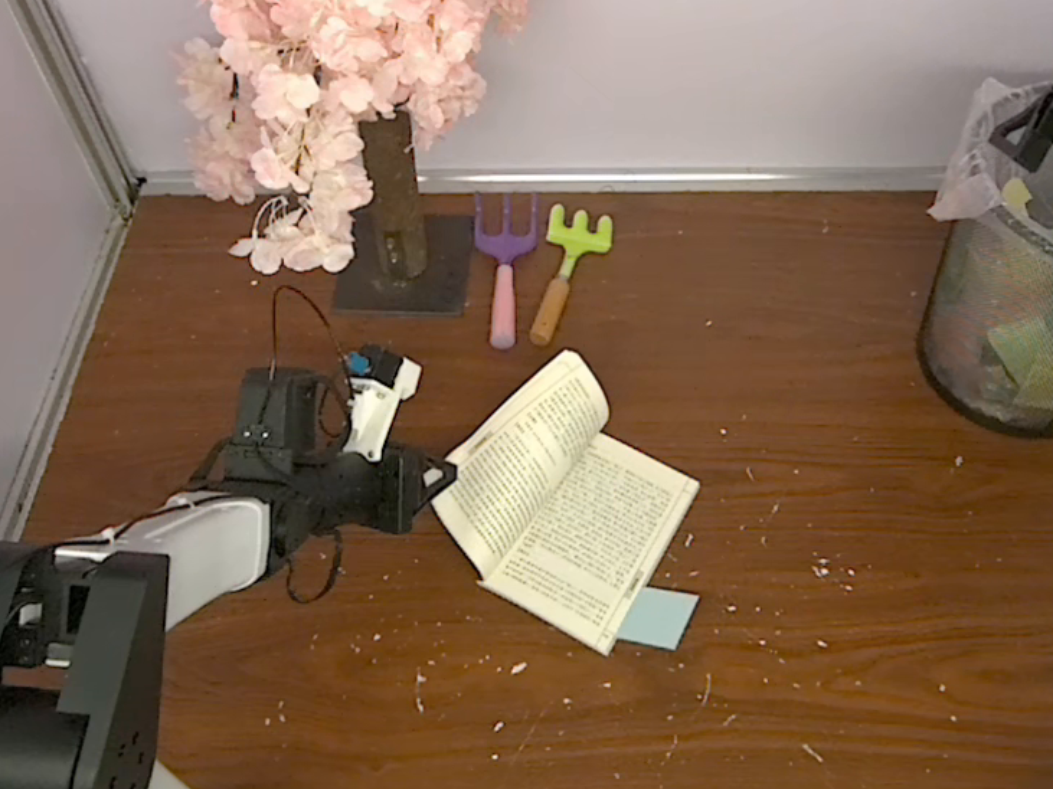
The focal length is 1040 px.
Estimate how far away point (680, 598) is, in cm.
89.0
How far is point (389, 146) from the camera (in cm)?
98.8
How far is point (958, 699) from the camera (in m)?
0.87
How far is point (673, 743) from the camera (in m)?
0.84
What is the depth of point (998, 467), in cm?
99.9
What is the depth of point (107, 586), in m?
0.49
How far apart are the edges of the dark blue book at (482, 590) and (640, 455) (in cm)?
19.2
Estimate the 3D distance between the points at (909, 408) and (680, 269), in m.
0.28
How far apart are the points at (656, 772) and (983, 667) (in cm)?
29.0
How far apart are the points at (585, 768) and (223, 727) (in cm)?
29.6
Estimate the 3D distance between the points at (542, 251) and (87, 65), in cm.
54.4
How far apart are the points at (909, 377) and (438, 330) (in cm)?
48.9
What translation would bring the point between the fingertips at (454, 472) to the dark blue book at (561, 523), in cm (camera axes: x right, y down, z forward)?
9.5, 5.0, 2.0
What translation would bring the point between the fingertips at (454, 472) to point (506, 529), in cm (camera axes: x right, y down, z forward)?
4.7, 4.5, -2.2
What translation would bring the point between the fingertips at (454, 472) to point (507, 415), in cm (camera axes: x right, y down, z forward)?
4.7, -4.9, 1.6
